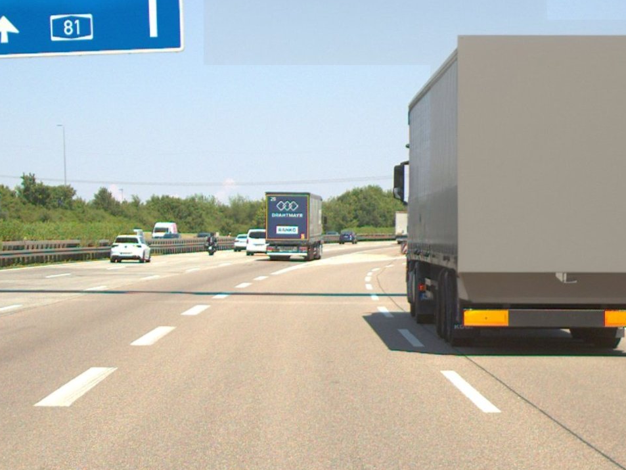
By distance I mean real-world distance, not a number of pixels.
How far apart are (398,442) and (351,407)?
135 inches

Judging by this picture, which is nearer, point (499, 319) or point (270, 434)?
point (270, 434)

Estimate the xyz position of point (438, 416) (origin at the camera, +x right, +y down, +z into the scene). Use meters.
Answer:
(1.08, 1.55, 19.35)

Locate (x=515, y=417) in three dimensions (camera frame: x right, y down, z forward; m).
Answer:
(1.74, 1.55, 19.24)

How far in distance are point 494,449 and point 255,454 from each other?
181cm

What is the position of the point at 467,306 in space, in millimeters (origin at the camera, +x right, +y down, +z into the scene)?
(2217, 1017, 32303)

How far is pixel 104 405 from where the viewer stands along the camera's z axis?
20175mm

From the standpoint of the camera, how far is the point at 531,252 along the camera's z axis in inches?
1097

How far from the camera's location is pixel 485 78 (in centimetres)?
2761

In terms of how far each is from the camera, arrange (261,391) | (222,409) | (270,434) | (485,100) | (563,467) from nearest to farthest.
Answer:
(563,467)
(270,434)
(222,409)
(261,391)
(485,100)

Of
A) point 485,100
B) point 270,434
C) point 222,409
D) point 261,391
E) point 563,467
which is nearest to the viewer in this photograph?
point 563,467

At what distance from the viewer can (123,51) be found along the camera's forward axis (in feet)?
185

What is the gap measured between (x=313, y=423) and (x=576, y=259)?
32.7 ft

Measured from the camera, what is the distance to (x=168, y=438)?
56.1 feet

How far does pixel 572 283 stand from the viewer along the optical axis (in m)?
31.4

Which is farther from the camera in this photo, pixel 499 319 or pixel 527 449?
pixel 499 319

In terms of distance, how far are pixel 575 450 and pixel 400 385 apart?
710cm

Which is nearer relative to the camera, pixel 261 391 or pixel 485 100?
pixel 261 391

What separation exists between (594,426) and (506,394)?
12.5 ft

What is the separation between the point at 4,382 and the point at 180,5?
34.1 meters

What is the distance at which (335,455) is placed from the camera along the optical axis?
15954 millimetres

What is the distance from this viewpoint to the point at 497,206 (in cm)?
2764

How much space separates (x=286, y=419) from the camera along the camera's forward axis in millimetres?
18903
